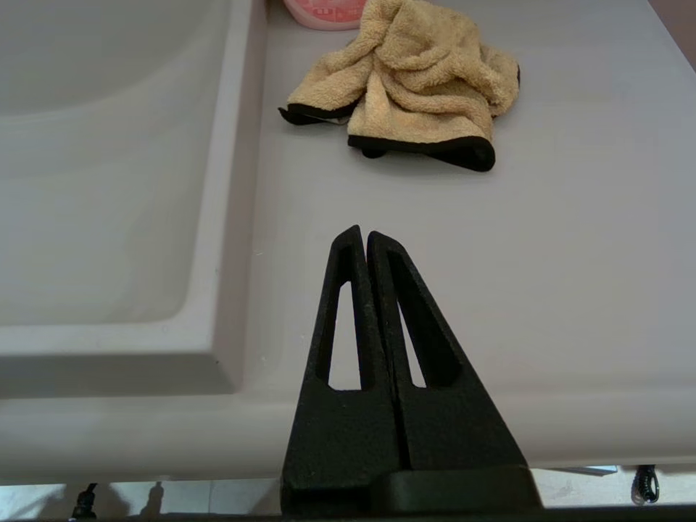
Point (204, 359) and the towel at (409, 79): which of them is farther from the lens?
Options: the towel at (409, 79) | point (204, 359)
the towel at (409, 79)
